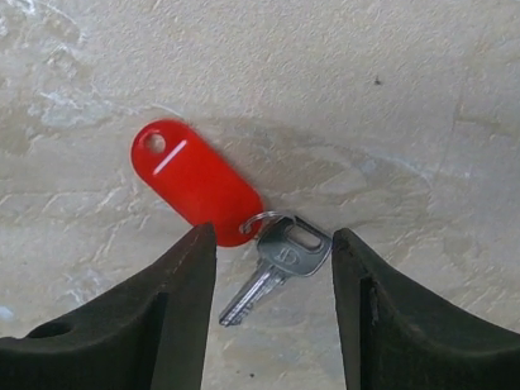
How far ahead of the fingertips is the keys at (275, 253), measured along the gripper's pointing direction, in m? Format: JSON
Answer:
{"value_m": 0.007}
Is the pointing axis of your fingers within 0.04 m of the keys at (275, 253)? Format: JSON
Answer:
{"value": true}
